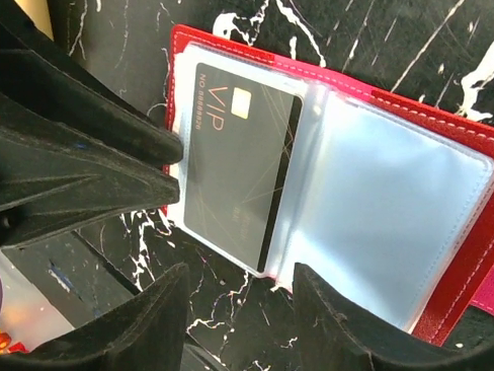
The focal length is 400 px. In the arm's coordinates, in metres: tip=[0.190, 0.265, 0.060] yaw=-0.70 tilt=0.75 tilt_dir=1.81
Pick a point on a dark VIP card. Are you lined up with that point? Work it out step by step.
Dark VIP card: at (245, 120)
Going straight down, the gripper lands at: (292, 236)
Error right in the picture ~ -0.026 m
Error up in the picture ~ 0.047 m
Picture right, in the arm's axes = (cos(yaw), sin(yaw)) = (cos(-0.70), sin(-0.70)) = (0.765, -0.644)
Picture up, in the arm's axes = (-sin(yaw), cos(yaw)) = (0.644, 0.765)
Move = error right * picture right + error up * picture up = -0.026 * (0.765, -0.644) + 0.047 * (0.644, 0.765) = (0.010, 0.053) m
New position = tip + move = (0.190, 0.265) + (0.010, 0.053) = (0.200, 0.318) m
Distance to move = sqrt(0.010**2 + 0.053**2) = 0.054 m
Lined up (within 0.02 m)? 0.054 >= 0.02, so no
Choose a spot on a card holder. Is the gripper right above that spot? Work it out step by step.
Card holder: at (330, 180)
Going straight down, the gripper lands at: (292, 236)
Error right in the picture ~ 0.016 m
Error up in the picture ~ 0.031 m
Picture right, in the arm's axes = (cos(yaw), sin(yaw)) = (cos(-0.70), sin(-0.70)) = (0.765, -0.644)
Picture up, in the arm's axes = (-sin(yaw), cos(yaw)) = (0.644, 0.765)
Move = error right * picture right + error up * picture up = 0.016 * (0.765, -0.644) + 0.031 * (0.644, 0.765) = (0.032, 0.013) m
New position = tip + move = (0.190, 0.265) + (0.032, 0.013) = (0.222, 0.278) m
Distance to move = sqrt(0.032**2 + 0.013**2) = 0.035 m
Lined up (within 0.02 m)? 0.035 >= 0.02, so no
